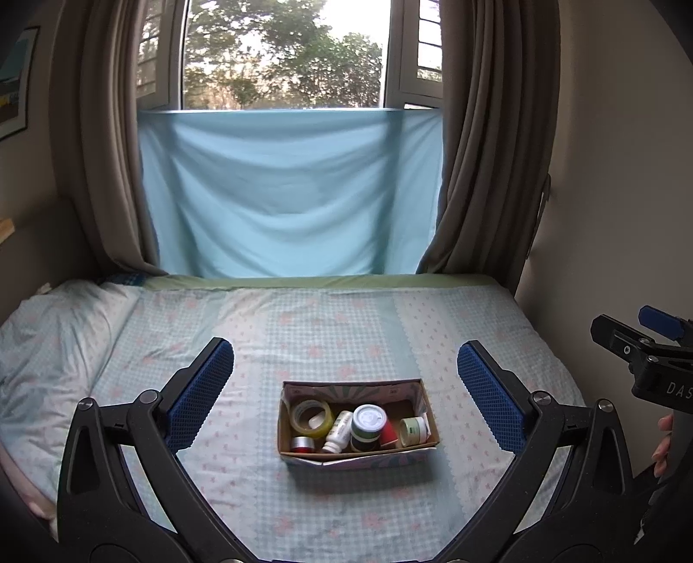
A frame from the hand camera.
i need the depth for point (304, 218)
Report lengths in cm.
Around 109 cm.

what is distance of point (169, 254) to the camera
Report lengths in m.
Around 1.13 m.

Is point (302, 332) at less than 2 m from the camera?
Yes.

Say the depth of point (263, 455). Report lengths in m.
Around 0.46 m.

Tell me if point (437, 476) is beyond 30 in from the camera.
No.

